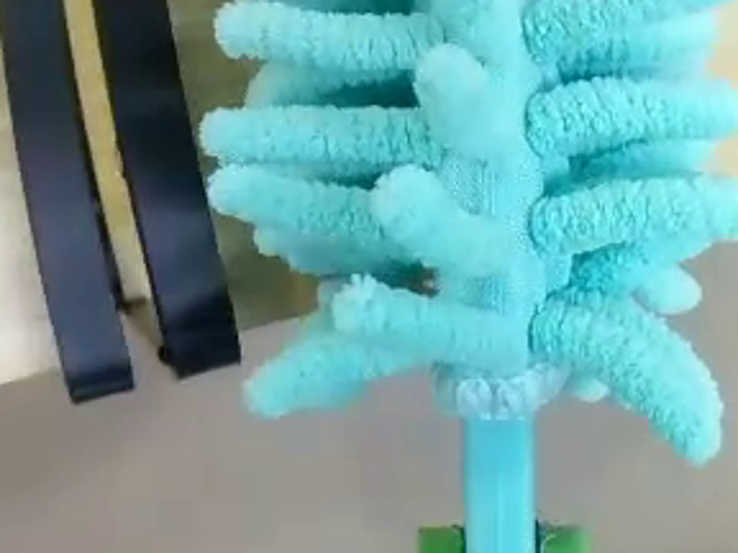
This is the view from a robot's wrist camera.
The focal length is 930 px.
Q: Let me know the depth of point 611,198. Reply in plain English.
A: The range from the camera to point 611,198 is 11 cm.
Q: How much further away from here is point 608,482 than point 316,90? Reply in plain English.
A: Behind point 316,90, at a greater camera distance, sits point 608,482, by 47 cm.
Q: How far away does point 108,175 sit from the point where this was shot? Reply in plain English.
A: Point 108,175 lies at roughly 15 cm from the camera.
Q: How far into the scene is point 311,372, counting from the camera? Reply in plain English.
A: Measured from the camera, point 311,372 is 12 cm away.
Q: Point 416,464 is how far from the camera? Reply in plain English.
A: Along the camera's viewing axis, point 416,464 is 54 cm out.
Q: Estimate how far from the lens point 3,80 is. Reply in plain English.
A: Point 3,80 lies at roughly 15 cm from the camera.
